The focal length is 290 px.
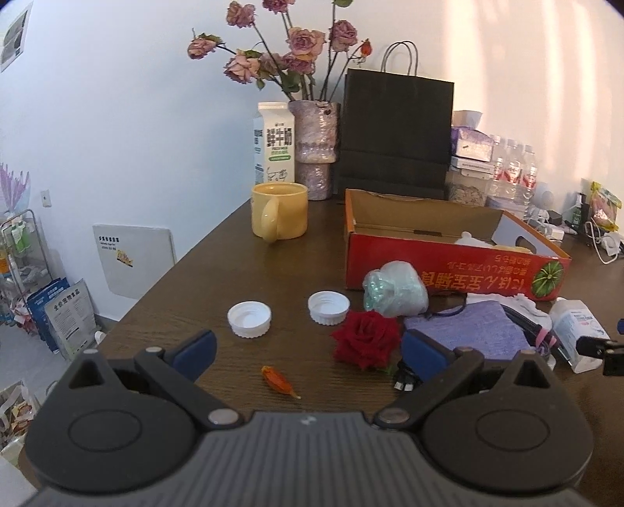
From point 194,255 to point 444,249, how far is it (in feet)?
1.140

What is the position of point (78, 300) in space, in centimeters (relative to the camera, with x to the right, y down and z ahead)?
(-114.2, 20.0, 108.9)

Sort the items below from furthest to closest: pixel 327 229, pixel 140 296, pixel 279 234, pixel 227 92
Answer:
pixel 140 296
pixel 227 92
pixel 327 229
pixel 279 234

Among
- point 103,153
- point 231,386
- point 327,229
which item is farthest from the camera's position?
point 103,153

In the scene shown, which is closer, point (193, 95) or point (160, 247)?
point (193, 95)

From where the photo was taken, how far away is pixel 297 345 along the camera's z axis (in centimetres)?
26.3

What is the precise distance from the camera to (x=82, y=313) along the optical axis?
1105 mm

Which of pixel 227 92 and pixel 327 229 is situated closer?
pixel 327 229

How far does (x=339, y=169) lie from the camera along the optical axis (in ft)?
2.168

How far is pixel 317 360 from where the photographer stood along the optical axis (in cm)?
24.6

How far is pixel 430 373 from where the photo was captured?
10.3cm

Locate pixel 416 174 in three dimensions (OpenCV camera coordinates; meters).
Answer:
(0.249, -0.200, 0.627)

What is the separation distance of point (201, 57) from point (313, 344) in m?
0.661

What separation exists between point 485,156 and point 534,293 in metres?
0.388

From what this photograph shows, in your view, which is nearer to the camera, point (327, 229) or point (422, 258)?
point (422, 258)

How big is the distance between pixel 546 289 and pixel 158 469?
459mm

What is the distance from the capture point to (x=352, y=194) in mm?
516

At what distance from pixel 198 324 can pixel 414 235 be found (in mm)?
406

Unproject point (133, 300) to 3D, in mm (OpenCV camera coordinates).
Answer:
(-784, 181, 1117)

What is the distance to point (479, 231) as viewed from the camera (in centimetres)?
51.4

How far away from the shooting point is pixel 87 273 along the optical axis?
1.115 m

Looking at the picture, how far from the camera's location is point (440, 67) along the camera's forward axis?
1.935 ft

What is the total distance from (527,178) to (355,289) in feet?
2.240
